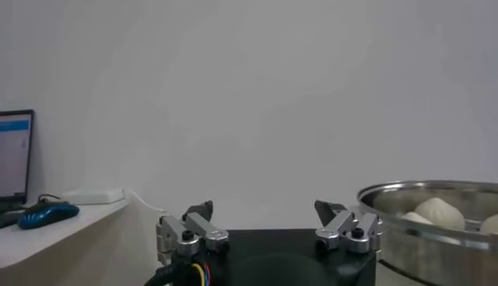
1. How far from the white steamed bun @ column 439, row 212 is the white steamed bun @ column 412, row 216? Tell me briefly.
Somewhere around 0.096m.
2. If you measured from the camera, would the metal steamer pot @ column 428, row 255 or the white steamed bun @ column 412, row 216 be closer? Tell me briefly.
The metal steamer pot, I think.
